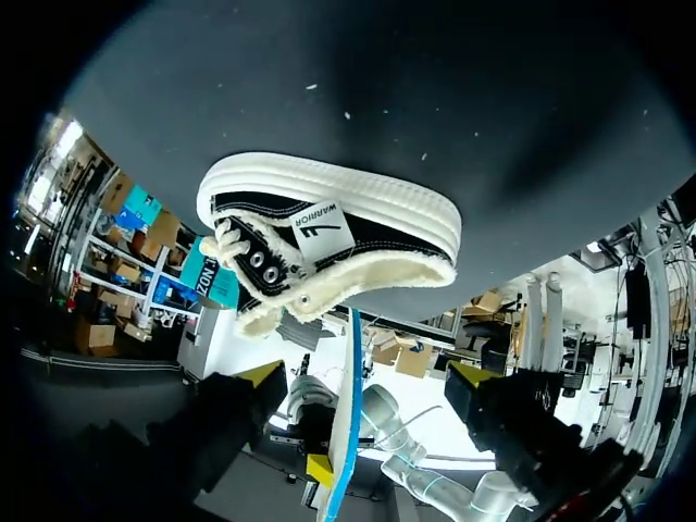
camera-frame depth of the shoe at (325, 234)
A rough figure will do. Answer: Roughly 6 inches from the viewpoint.
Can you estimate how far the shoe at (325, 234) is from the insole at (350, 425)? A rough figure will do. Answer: Around 5 inches.
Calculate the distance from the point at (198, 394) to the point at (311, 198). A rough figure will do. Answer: Estimated: 5 inches.
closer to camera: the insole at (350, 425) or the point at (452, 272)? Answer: That's the insole at (350, 425).
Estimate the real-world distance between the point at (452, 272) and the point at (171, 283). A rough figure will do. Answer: My estimate is 138 inches.
